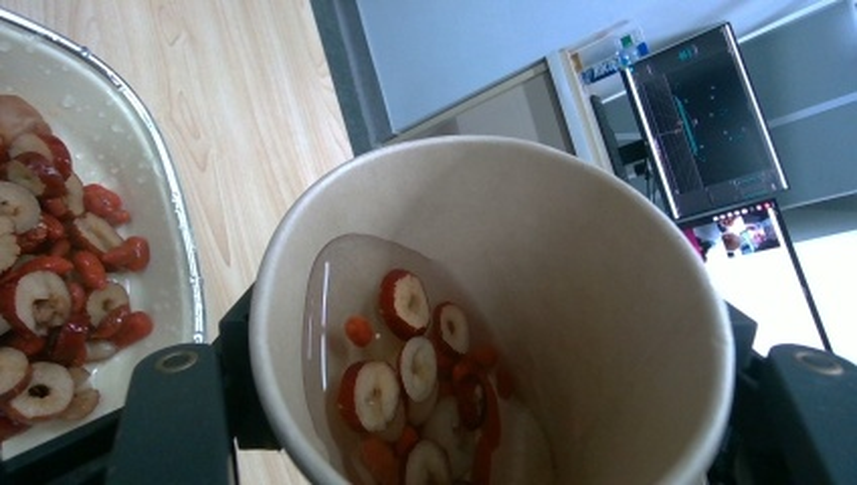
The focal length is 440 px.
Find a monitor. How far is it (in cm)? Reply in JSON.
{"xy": [704, 122], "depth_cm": 150.1}
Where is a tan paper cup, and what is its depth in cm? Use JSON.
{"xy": [486, 312], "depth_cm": 13.1}
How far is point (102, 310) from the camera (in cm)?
14.4
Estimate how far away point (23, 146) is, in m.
0.128
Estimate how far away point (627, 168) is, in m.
1.755
